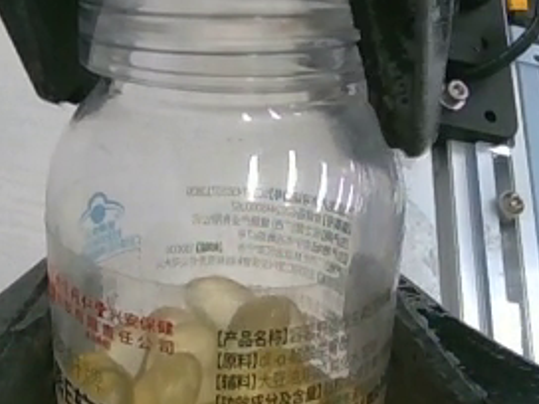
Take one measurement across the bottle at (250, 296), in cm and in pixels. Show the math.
Real size ≈ 4.6 cm
Edge pixels: (50, 292), (393, 300)
Size in the image = √((393 − 50)² + (300 − 292)²) = 343 px
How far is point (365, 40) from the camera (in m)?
0.09
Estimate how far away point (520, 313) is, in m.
0.32
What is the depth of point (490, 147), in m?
0.35
